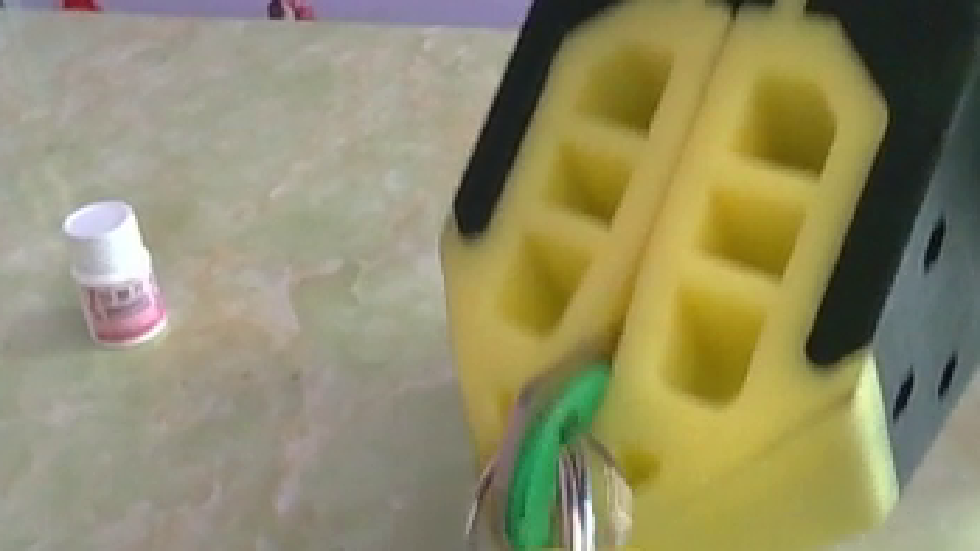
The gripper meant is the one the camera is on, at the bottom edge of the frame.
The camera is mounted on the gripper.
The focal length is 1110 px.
The distance separating the small vial located at 110,265 from the fingertips is 0.356m.
